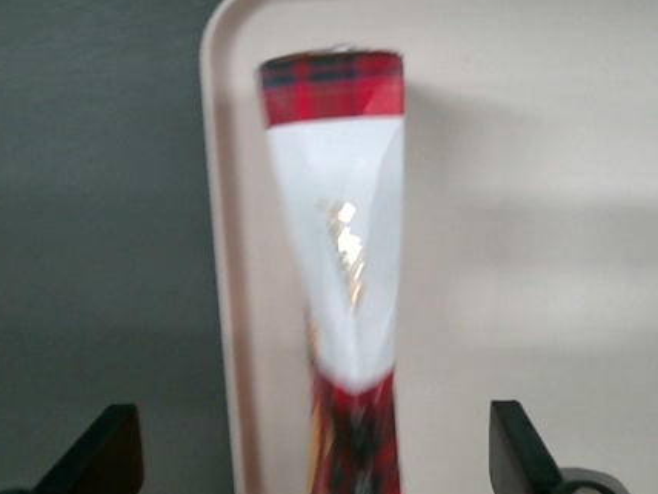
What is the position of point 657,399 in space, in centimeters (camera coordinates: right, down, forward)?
(15.6, 7.2, 27.9)

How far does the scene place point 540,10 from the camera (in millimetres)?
254

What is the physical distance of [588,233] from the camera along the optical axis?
10.59 inches

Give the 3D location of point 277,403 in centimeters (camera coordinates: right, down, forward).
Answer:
(-2.5, 7.6, 29.4)

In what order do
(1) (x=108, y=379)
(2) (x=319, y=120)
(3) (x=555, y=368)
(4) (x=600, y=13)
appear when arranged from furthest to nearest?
(1) (x=108, y=379) > (3) (x=555, y=368) > (4) (x=600, y=13) > (2) (x=319, y=120)

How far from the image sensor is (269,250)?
11.03 inches

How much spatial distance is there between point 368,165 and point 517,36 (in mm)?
137

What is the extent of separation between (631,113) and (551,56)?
0.146 ft

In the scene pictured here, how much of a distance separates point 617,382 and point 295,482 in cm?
16.3

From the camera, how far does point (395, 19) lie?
0.260 metres

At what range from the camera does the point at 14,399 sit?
1.006 feet

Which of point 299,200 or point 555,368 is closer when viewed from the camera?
point 299,200

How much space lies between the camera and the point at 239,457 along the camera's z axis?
0.963 feet

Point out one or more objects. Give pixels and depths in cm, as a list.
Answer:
- cream tray (628, 148): 26.1 cm
- red cookie box (338, 225): 16.8 cm

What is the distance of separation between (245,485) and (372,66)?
8.66 inches

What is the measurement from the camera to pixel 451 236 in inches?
10.75

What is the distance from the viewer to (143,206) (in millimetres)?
285

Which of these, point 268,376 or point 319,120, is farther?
point 268,376
